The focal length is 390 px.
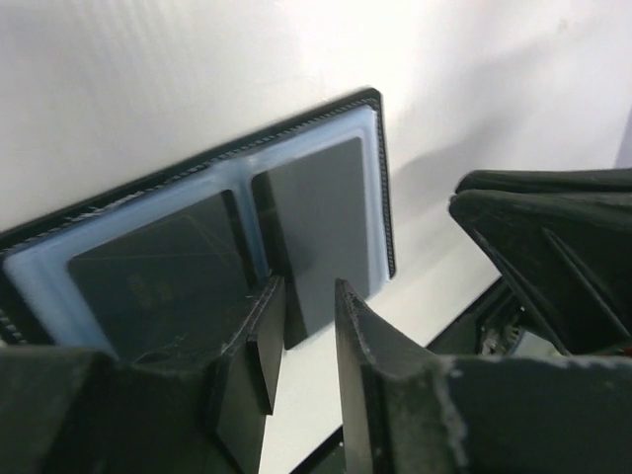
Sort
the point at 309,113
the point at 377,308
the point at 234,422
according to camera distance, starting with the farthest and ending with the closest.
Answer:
the point at 377,308
the point at 309,113
the point at 234,422

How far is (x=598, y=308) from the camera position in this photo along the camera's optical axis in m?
0.149

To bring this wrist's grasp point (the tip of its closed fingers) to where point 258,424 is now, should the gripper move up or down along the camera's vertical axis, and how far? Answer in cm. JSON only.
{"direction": "down", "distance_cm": 3.2}

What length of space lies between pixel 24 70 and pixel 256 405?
9.8 cm

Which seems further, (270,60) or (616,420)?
(270,60)

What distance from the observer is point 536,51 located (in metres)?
0.262

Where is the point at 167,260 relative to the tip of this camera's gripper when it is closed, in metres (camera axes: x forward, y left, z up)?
(-0.026, 0.045, 0.010)

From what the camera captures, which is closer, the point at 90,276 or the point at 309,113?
the point at 90,276

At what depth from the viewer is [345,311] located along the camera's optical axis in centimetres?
10.4

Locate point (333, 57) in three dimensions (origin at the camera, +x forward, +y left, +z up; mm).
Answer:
(150, -5, 71)

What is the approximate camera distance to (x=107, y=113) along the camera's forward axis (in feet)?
0.343

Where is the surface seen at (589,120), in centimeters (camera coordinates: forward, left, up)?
(39.0, -27.4, 12.2)

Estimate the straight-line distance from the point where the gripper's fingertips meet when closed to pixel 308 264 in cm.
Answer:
1.7

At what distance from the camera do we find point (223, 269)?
0.456ft

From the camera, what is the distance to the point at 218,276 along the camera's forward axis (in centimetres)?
13.9

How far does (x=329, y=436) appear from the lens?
0.249 m

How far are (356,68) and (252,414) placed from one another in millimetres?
135

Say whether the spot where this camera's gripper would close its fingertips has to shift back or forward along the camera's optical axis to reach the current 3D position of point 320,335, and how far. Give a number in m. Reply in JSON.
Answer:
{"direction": "forward", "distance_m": 0.051}

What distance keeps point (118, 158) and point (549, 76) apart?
310 millimetres

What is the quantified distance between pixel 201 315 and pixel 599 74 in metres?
0.424

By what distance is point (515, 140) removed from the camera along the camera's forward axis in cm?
28.6

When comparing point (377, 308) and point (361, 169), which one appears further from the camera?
point (377, 308)

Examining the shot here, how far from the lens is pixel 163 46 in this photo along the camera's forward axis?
0.109 meters

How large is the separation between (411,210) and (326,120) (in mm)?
92

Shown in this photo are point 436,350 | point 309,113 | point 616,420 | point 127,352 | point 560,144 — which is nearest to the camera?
point 616,420

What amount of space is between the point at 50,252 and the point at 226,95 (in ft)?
0.228

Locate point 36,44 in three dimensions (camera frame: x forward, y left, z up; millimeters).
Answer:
(90, 67, 46)
